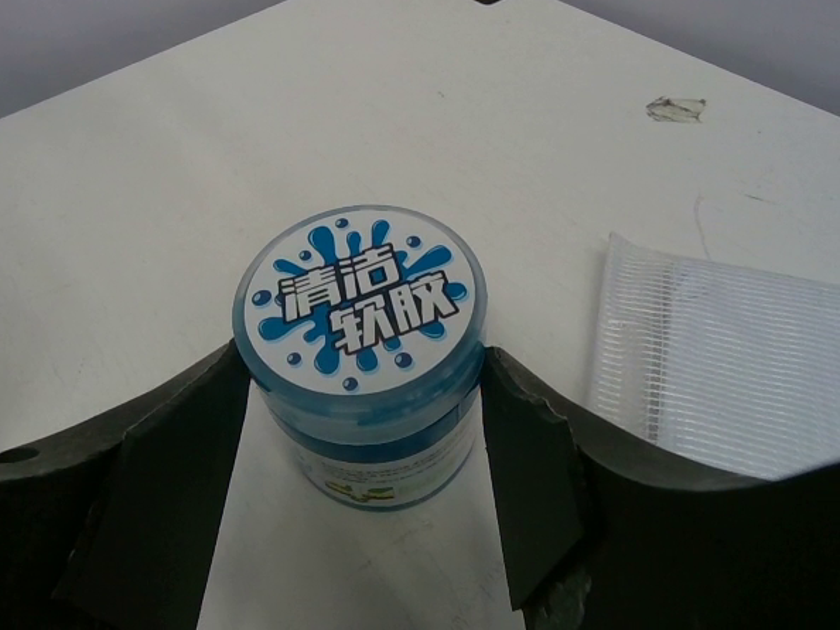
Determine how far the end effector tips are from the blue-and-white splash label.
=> 2.4 cm
